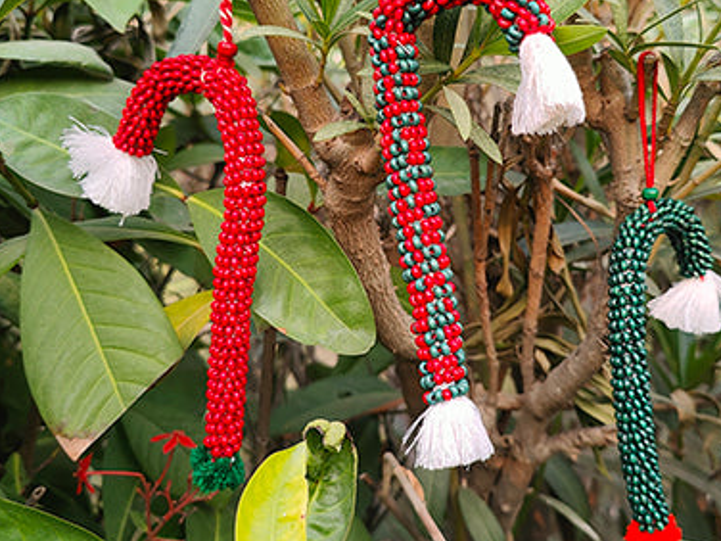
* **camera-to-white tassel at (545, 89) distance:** 40.0 cm
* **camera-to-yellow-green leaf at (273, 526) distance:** 42.2 cm
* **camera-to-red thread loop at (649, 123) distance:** 52.1 cm
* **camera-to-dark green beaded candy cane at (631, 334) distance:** 47.5 cm
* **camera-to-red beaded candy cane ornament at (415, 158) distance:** 42.5 cm
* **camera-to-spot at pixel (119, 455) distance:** 55.6 cm
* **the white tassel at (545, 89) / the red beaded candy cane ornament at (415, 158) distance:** 4.8 cm
